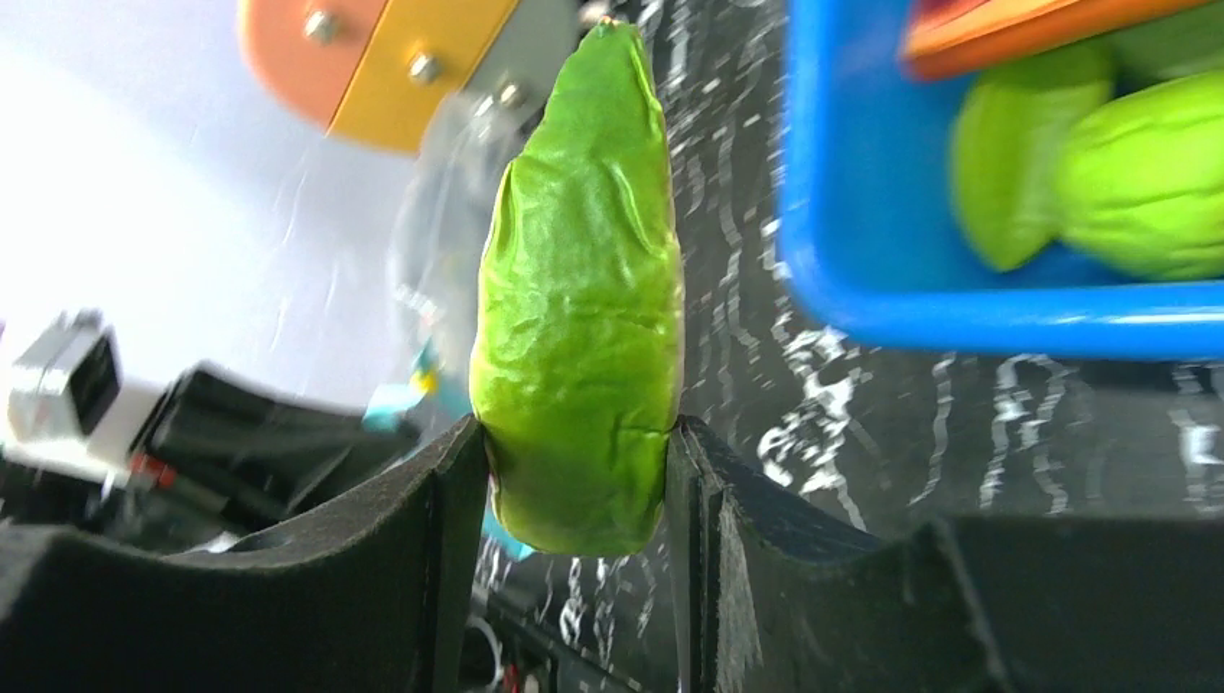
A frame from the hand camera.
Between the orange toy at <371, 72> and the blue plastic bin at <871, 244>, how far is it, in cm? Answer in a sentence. The distance separating the blue plastic bin at <871, 244> and the orange toy at <371, 72> is roughly 40.1 centimeters.
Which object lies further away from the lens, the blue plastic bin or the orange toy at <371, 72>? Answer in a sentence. Ranking the blue plastic bin and the orange toy at <371, 72> by depth, the farther comes out as the orange toy.
